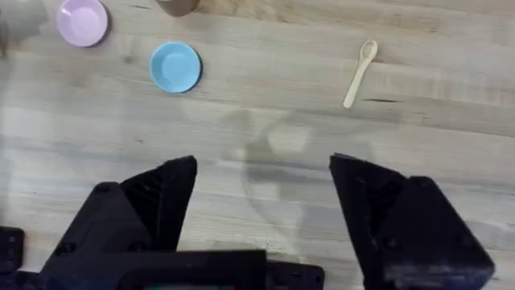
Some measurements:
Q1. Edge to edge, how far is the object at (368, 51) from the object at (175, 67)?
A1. Approx. 226 mm

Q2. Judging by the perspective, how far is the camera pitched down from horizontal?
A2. Approx. 86 deg

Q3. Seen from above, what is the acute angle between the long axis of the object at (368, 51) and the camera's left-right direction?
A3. Approx. 65 deg

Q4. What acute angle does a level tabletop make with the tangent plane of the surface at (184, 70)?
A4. Approx. 6 deg

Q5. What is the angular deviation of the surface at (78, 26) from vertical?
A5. Approx. 88 deg

